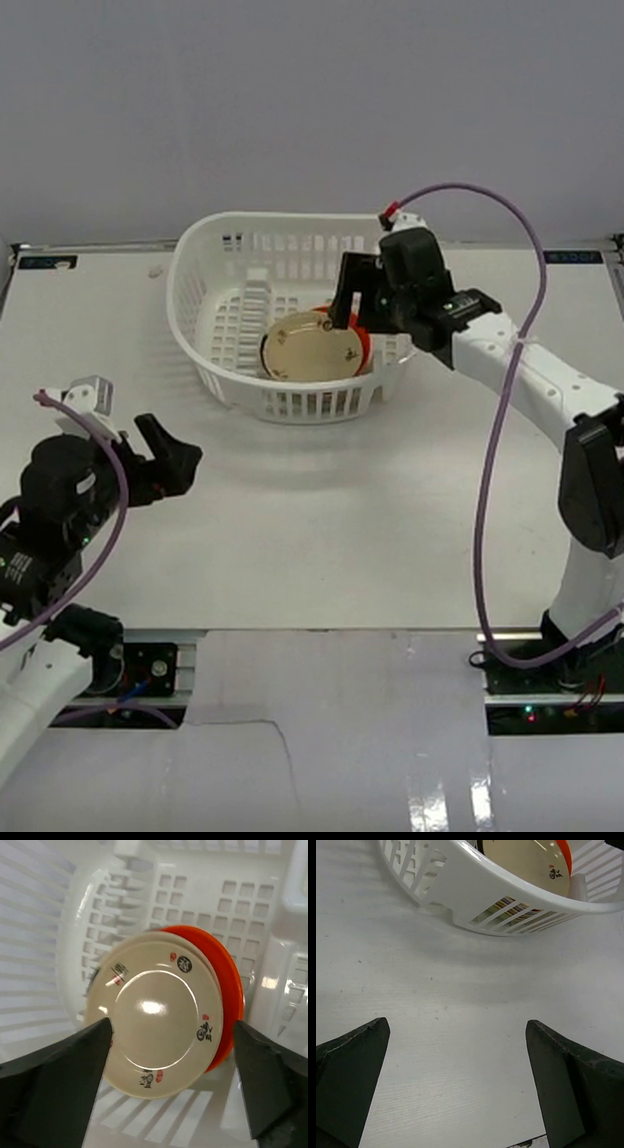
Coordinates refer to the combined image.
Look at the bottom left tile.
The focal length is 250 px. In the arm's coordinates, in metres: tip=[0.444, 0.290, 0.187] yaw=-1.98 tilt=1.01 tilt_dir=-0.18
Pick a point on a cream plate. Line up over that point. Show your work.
Cream plate: pixel (153, 1013)
Spot straight below the gripper: (206, 1023)
Error right in the image: about -0.057 m
Error up in the image: about 0.009 m
Image right, in the arm's axes = (cos(yaw), sin(yaw)) = (cos(-1.98), sin(-1.98)) = (-0.398, -0.917)
Image up, in the arm's axes = (-sin(yaw), cos(yaw)) = (0.917, -0.398)
Move = error right * image right + error up * image up = -0.057 * (-0.398, -0.917) + 0.009 * (0.917, -0.398) = (0.031, 0.049) m
Goal = tip + move = (0.444, 0.290) + (0.031, 0.049) = (0.475, 0.339) m
Length of the move = sqrt(0.031^2 + 0.049^2) = 0.058 m
Lined up before moving (within 0.02 m)? 0.058 >= 0.02, so no
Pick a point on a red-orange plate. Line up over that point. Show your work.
Red-orange plate: pixel (231, 991)
Spot straight below the gripper: (206, 1023)
Error right in the image: about 0.024 m
Error up in the image: about 0.028 m
Image right, in the arm's axes = (cos(yaw), sin(yaw)) = (cos(-1.98), sin(-1.98)) = (-0.398, -0.917)
Image up, in the arm's axes = (-sin(yaw), cos(yaw)) = (0.917, -0.398)
Move = error right * image right + error up * image up = 0.024 * (-0.398, -0.917) + 0.028 * (0.917, -0.398) = (0.016, -0.033) m
Goal = tip + move = (0.444, 0.290) + (0.016, -0.033) = (0.460, 0.257) m
Length of the move = sqrt(0.016^2 + (-0.033)^2) = 0.037 m
Lined up before moving (within 0.02 m)? 0.037 >= 0.02, so no
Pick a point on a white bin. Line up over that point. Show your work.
White bin: pixel (246, 904)
Spot straight below the gripper: (206, 1023)
Error right in the image: about 0.029 m
Error up in the image: about 0.140 m
Image right, in the arm's axes = (cos(yaw), sin(yaw)) = (cos(-1.98), sin(-1.98)) = (-0.398, -0.917)
Image up, in the arm's axes = (-sin(yaw), cos(yaw)) = (0.917, -0.398)
Move = error right * image right + error up * image up = 0.029 * (-0.398, -0.917) + 0.140 * (0.917, -0.398) = (0.117, -0.082) m
Goal = tip + move = (0.444, 0.290) + (0.117, -0.082) = (0.561, 0.208) m
Length of the move = sqrt(0.117^2 + (-0.082)^2) = 0.143 m
Lined up before moving (within 0.02 m)? 0.143 >= 0.02, so no
